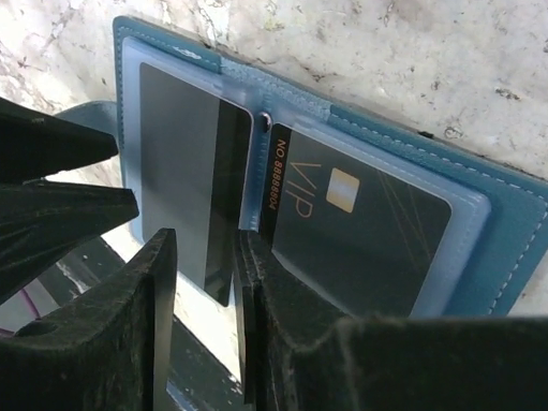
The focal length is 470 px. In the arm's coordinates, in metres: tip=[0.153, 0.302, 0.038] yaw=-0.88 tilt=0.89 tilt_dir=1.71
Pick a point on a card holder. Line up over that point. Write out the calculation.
Card holder: pixel (529, 203)
Spot straight below the gripper: (240, 219)
Gap right in the picture ≈ 0.078 m
Gap up in the picture ≈ 0.034 m
Picture right, in the arm's axes = (cos(yaw), sin(yaw)) = (cos(-0.88), sin(-0.88)) = (0.637, -0.771)
Picture up, in the arm's axes = (-sin(yaw), cos(yaw)) = (0.771, 0.637)
Move = gap right × picture right + gap up × picture up = 0.078 × (0.637, -0.771) + 0.034 × (0.771, 0.637) = (0.076, -0.038) m
New position = tip + move = (0.153, 0.302) + (0.076, -0.038) = (0.229, 0.264) m
Length of the move = √(0.076² + (-0.038)²) = 0.085 m
Lined up already (within 0.02 m)? 0.085 ≥ 0.02, so no
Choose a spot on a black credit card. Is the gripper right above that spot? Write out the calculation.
Black credit card: pixel (352, 224)
Spot straight below the gripper: (240, 219)
Gap right in the picture ≈ 0.041 m
Gap up in the picture ≈ 0.015 m
Picture right, in the arm's axes = (cos(yaw), sin(yaw)) = (cos(-0.88), sin(-0.88)) = (0.637, -0.771)
Picture up, in the arm's axes = (-sin(yaw), cos(yaw)) = (0.771, 0.637)
Move = gap right × picture right + gap up × picture up = 0.041 × (0.637, -0.771) + 0.015 × (0.771, 0.637) = (0.038, -0.022) m
New position = tip + move = (0.153, 0.302) + (0.038, -0.022) = (0.191, 0.280) m
Length of the move = √(0.038² + (-0.022)²) = 0.044 m
Lined up (within 0.02 m)? 0.044 ≥ 0.02, so no
